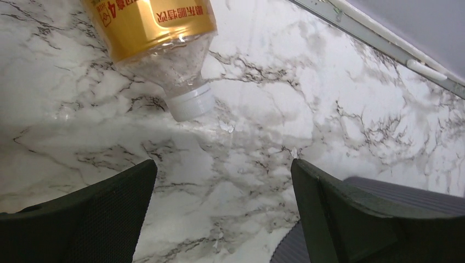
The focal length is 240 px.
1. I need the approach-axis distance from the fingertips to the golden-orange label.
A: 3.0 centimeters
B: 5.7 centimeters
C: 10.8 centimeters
A
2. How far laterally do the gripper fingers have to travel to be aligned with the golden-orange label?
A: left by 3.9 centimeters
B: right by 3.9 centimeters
A
